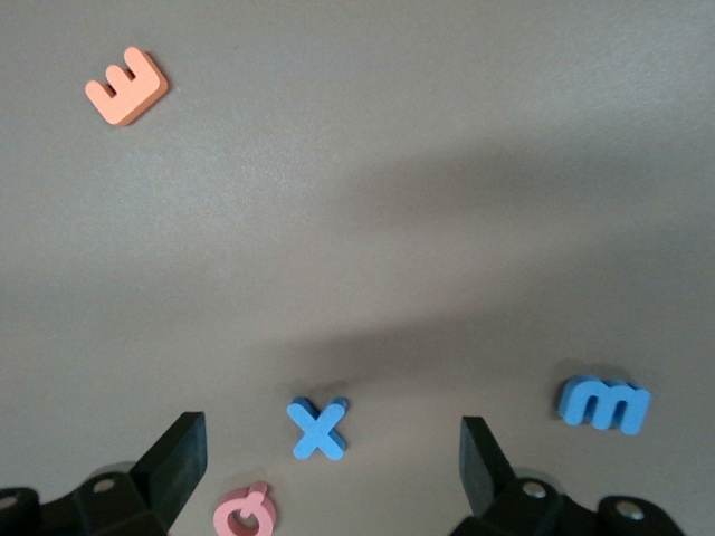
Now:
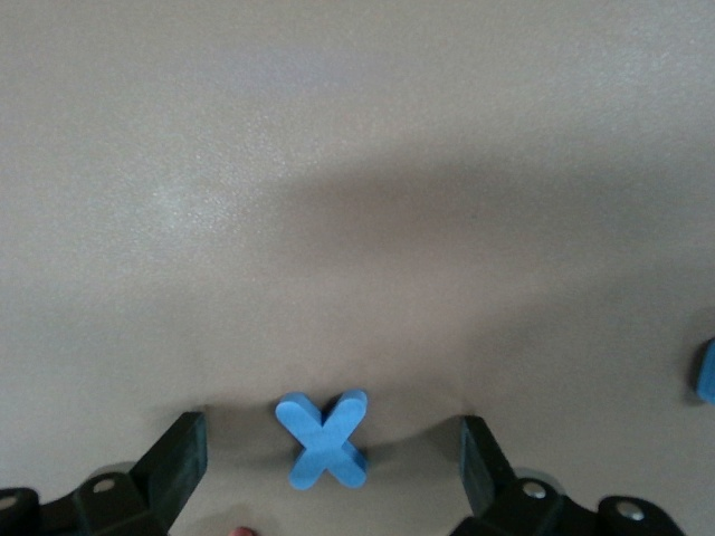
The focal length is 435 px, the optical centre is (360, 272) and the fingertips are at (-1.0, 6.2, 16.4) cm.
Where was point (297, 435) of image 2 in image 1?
[299, 424]
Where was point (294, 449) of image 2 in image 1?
[296, 432]
